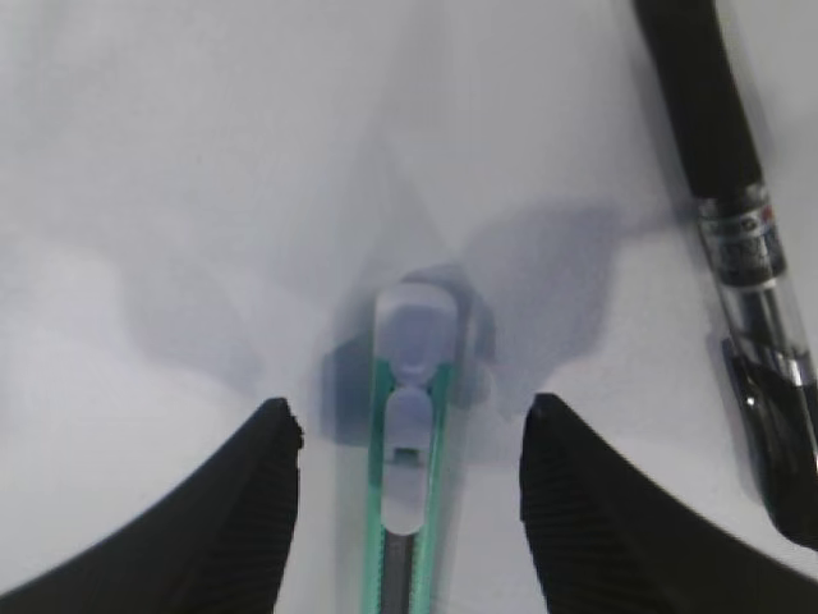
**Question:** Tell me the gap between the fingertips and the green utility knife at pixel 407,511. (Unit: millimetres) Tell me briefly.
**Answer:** Straight-line range from the fingertips to the green utility knife at pixel 407,511: 21 millimetres.

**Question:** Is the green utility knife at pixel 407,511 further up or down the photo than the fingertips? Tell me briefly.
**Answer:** The green utility knife at pixel 407,511 is further down in the photo.

